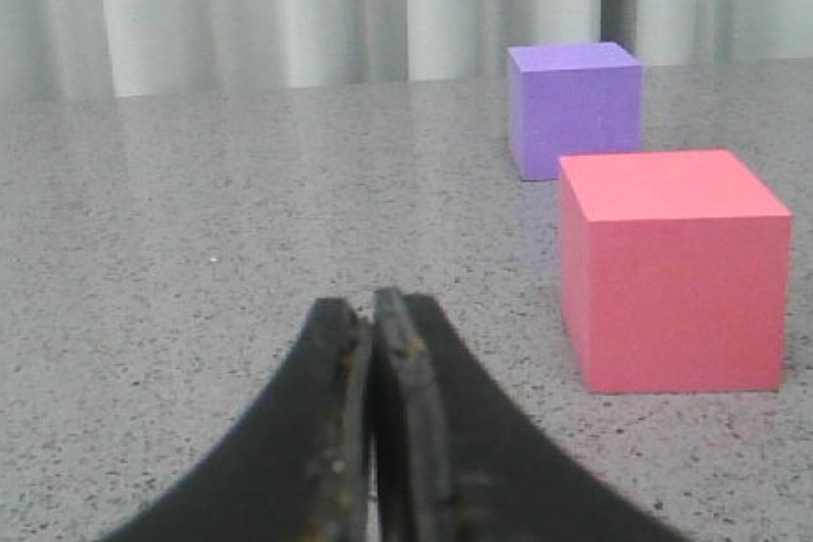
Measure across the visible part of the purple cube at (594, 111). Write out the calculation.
Real size ~ 6.6 cm
Opposite edges: (511, 111), (641, 111)
Apparent size = 641 - 511 = 130 px
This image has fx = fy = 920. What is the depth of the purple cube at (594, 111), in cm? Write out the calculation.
Distance from the camera = focal length * real size / apparent size = 920 * 6.6 / 130 = 46.7 cm
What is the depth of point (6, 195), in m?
0.516
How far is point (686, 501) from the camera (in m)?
0.247
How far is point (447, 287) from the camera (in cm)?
37.4
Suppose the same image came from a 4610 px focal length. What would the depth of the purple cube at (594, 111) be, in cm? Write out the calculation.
Distance from the camera = focal length * real size / apparent size = 4610 * 6.6 / 130 = 234.0 cm
